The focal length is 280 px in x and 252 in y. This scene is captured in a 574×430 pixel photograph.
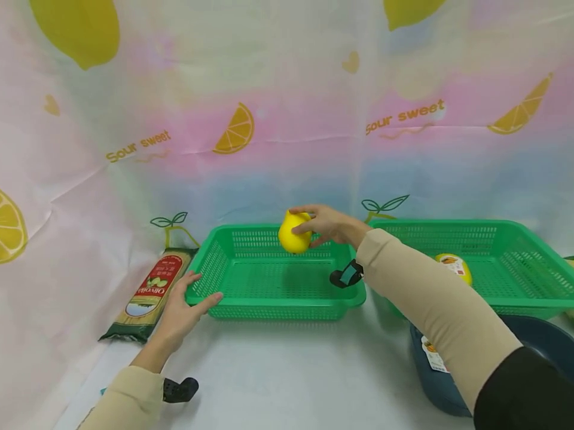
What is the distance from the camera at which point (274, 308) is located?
566 mm

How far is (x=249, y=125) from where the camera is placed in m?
0.585

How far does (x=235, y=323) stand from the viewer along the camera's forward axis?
56.0cm

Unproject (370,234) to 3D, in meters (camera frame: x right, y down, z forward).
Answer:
(0.115, 0.029, 0.387)

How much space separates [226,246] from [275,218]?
145 mm

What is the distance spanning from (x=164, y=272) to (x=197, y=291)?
15.3 centimetres

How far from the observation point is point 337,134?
22.93 inches

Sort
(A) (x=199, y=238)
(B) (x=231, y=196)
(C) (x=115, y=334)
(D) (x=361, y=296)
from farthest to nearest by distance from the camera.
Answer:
(A) (x=199, y=238) > (B) (x=231, y=196) > (C) (x=115, y=334) > (D) (x=361, y=296)

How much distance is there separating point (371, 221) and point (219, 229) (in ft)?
1.180

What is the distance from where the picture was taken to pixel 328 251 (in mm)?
698

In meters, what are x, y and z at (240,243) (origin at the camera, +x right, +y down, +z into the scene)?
(-0.116, 0.079, 0.710)

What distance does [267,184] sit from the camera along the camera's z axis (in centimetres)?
64.1

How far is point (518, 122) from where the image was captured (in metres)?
0.510

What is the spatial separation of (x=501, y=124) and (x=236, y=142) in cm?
50.5

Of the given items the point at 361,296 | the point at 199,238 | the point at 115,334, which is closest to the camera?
the point at 361,296

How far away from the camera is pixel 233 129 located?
0.583 metres

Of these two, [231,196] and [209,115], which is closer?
[209,115]

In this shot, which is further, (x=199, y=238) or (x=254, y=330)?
(x=199, y=238)

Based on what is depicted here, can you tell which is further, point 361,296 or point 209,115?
point 209,115

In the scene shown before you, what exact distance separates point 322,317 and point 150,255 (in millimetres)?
448

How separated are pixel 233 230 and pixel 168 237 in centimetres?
20.5

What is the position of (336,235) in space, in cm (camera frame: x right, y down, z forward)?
(8.1, 3.7, 45.7)

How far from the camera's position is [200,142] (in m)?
0.589
